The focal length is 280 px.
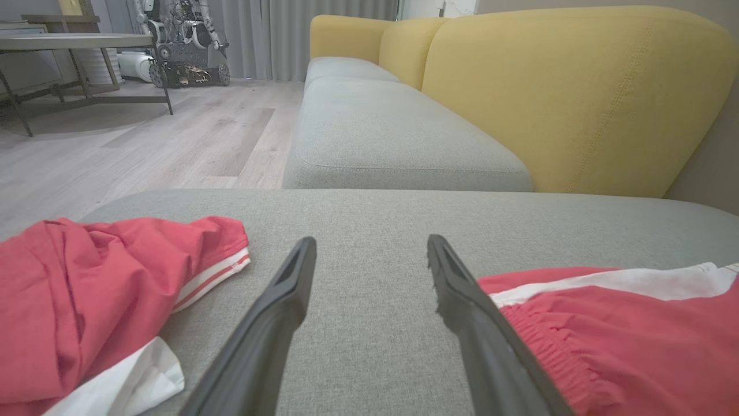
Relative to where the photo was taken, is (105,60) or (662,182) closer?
(662,182)

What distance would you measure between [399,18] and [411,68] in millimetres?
1875

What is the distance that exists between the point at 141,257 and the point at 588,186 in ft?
2.55

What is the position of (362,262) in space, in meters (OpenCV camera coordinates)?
(-0.007, 0.038, 0.259)

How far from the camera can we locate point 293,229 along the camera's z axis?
0.30 meters

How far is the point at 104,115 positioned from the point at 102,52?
954mm

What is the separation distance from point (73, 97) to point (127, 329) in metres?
2.99

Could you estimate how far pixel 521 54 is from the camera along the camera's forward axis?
75.5cm

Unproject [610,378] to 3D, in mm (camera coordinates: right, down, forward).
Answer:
(121, 79, 136)

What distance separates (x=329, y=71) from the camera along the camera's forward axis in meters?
1.67

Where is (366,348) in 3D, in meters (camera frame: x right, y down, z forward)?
(-0.003, 0.087, 0.190)

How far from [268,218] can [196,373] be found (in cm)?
17.5

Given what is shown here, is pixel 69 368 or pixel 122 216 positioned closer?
pixel 69 368

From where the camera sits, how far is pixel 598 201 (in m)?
0.43

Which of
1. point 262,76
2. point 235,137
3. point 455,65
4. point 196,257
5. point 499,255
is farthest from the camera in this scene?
point 262,76

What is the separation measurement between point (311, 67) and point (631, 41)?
6.214 feet

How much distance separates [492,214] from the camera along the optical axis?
1.178ft

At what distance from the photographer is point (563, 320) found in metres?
0.16

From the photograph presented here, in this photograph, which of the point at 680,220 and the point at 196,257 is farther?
the point at 680,220

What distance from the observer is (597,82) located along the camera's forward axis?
1.783 feet

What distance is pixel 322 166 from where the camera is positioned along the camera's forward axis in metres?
0.56

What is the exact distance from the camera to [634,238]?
332 millimetres

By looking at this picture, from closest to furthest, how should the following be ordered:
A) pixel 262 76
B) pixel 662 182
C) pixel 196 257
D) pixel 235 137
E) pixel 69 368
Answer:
pixel 69 368 < pixel 196 257 < pixel 662 182 < pixel 235 137 < pixel 262 76
